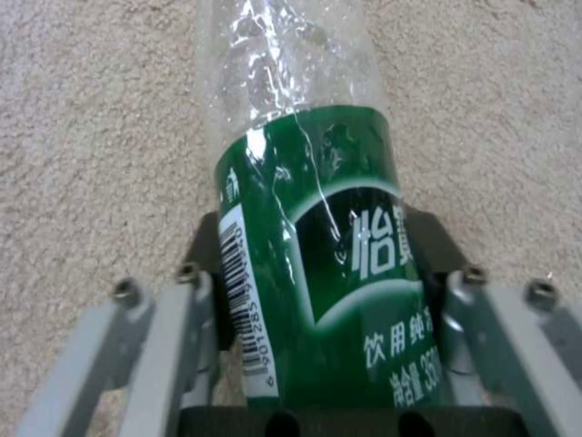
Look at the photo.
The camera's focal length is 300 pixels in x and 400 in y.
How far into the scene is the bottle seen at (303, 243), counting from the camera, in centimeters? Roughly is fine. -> 8
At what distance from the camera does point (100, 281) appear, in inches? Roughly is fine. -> 6
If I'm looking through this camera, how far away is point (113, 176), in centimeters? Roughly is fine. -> 17
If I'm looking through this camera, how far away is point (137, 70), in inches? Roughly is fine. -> 7
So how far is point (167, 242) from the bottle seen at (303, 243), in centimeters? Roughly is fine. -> 11
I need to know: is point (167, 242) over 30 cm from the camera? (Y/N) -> N
